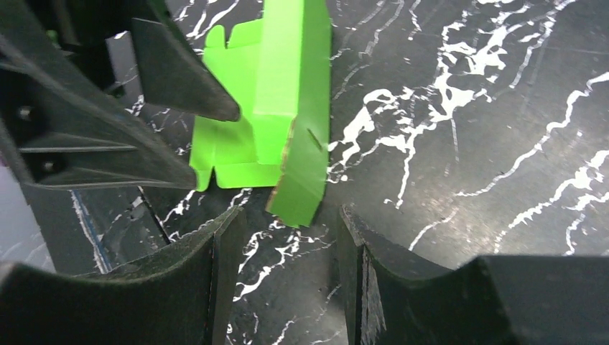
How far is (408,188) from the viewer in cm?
21.3

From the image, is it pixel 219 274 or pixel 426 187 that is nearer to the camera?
pixel 219 274

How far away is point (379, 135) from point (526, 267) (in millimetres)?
202

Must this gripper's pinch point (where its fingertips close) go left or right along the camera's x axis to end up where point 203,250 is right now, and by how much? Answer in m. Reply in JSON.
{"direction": "left", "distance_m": 0.021}

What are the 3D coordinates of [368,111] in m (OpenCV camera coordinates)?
(0.048, -0.048, 0.236)

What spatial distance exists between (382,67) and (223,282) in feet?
0.660

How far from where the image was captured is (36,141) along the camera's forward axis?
148 mm

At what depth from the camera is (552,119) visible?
0.193 metres

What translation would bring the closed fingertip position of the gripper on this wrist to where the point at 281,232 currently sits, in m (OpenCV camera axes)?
(-0.010, 0.025, 0.087)

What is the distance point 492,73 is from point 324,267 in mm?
177

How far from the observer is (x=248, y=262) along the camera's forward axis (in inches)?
9.43

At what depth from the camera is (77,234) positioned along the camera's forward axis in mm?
308

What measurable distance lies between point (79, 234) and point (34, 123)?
205 millimetres

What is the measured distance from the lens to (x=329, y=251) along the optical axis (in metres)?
0.221

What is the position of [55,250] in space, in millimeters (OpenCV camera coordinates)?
(-254, 76, 313)

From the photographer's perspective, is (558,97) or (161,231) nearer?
(558,97)

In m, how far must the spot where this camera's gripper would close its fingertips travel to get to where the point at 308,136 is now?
0.055

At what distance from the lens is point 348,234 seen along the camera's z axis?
10.7 centimetres

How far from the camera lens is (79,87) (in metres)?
0.135

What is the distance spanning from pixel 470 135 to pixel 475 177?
2.9cm

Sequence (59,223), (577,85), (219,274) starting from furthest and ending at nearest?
(59,223) → (577,85) → (219,274)

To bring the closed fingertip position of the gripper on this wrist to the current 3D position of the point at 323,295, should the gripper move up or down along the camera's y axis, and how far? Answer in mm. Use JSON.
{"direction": "down", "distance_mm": 65}

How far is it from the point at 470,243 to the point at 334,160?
106 millimetres

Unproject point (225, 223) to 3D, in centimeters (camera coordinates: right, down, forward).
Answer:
(-2.9, 1.8, 11.5)

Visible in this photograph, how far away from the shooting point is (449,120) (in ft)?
0.703

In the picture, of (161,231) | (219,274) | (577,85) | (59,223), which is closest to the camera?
(219,274)
